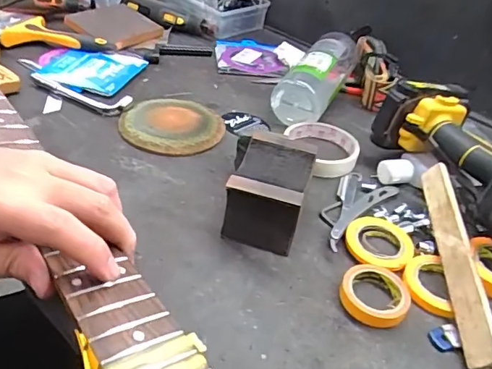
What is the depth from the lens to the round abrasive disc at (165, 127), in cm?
53.6
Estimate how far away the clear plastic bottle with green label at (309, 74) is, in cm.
60.4
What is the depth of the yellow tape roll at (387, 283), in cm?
36.3
